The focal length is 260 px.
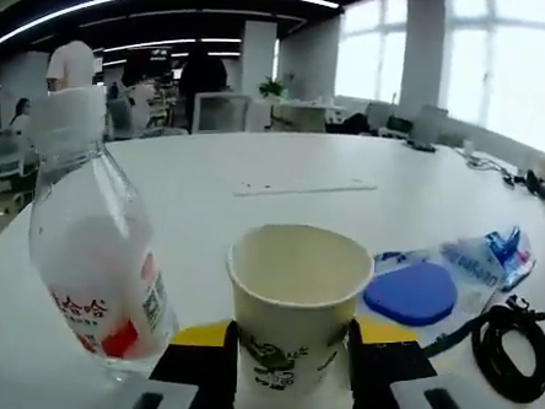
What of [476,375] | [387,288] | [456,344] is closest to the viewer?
[476,375]

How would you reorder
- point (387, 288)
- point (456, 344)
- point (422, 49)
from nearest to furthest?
point (456, 344) → point (387, 288) → point (422, 49)

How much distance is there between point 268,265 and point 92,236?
0.084 metres

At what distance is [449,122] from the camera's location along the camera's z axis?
7.032 feet

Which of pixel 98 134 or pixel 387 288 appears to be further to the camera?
pixel 387 288

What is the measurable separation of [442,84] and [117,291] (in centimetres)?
310.3

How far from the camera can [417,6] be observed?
6.938 ft

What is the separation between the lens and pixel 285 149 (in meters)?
0.746

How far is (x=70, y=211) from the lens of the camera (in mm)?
72

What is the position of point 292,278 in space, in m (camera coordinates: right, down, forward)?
(0.010, 0.038, 0.131)

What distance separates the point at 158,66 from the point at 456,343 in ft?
11.140

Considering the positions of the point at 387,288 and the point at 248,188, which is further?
the point at 248,188

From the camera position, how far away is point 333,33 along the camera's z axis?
13.181ft

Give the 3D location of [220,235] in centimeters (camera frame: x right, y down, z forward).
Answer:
(-6.5, 3.8, 31.8)

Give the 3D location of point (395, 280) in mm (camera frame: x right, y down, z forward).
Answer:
(122, 75, 229)

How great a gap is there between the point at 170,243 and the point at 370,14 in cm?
439.8

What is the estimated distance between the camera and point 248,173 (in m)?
0.536

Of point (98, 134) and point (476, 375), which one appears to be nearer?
point (98, 134)

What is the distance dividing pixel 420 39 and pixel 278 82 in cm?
203.3

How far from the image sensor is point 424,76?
92.91 inches

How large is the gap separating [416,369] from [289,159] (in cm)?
61.4

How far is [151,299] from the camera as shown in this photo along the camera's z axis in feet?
0.327

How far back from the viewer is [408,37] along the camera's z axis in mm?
2427
